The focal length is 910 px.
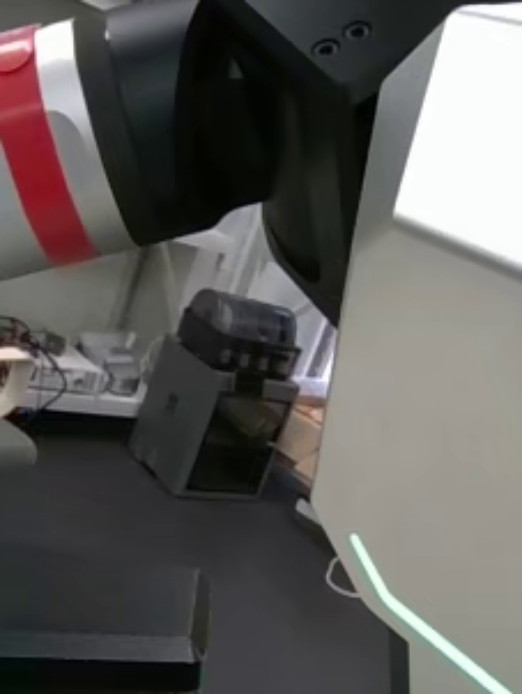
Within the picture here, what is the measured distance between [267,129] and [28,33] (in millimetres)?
96

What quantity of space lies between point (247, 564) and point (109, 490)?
607mm

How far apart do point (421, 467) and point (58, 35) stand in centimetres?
22.3

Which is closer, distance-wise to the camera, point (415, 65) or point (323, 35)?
point (415, 65)

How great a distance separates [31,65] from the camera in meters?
0.347

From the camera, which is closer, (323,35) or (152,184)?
(323,35)

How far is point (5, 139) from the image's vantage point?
13.54 inches

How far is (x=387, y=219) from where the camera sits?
219 mm

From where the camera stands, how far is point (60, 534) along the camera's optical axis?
9.413ft

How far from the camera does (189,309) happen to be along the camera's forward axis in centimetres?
362.7

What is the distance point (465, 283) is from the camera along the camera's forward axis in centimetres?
20.2

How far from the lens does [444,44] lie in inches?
9.29

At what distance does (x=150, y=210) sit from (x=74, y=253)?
3.7cm

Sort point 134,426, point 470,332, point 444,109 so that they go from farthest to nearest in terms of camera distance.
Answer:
1. point 134,426
2. point 444,109
3. point 470,332

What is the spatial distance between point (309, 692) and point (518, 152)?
2459 millimetres

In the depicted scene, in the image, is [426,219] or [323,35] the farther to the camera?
[323,35]

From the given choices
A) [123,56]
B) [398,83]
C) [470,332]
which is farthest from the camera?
[123,56]

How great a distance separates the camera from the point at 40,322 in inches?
148.47

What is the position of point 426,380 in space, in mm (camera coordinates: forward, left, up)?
(218, -40, -8)

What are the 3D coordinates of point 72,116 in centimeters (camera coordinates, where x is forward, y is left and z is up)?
(34.3, 6.8, 8.2)

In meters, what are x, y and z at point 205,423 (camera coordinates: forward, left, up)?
(3.497, 0.213, -0.305)

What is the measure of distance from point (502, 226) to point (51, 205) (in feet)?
0.661

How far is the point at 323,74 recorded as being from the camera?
0.947ft
